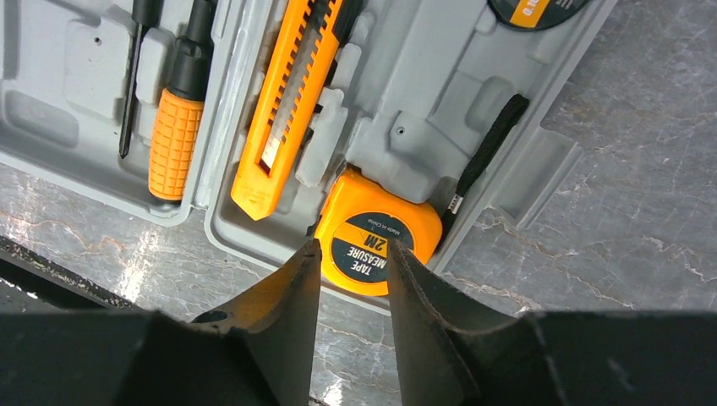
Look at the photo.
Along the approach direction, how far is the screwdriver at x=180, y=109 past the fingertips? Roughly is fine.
2 in
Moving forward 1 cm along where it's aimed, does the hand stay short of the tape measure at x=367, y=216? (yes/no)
yes
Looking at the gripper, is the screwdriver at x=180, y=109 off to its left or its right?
left
